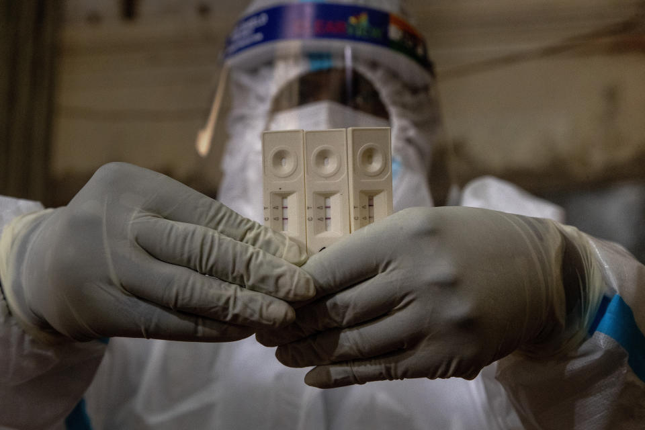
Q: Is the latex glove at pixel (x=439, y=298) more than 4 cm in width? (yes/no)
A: Yes.
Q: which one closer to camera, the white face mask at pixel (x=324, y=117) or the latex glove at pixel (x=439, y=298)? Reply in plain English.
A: Checking the white face mask at pixel (x=324, y=117) against the latex glove at pixel (x=439, y=298), the one with less depth is the latex glove.
